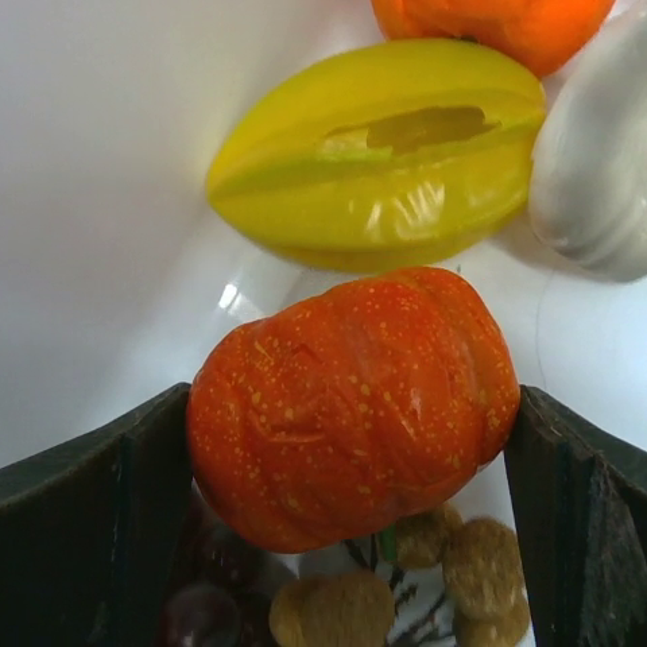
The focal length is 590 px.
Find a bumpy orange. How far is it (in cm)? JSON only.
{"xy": [355, 391], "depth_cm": 10.3}
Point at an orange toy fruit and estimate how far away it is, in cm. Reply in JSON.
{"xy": [538, 30], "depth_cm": 14.7}
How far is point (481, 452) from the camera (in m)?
0.114
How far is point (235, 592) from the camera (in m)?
0.159
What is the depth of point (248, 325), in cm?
12.2
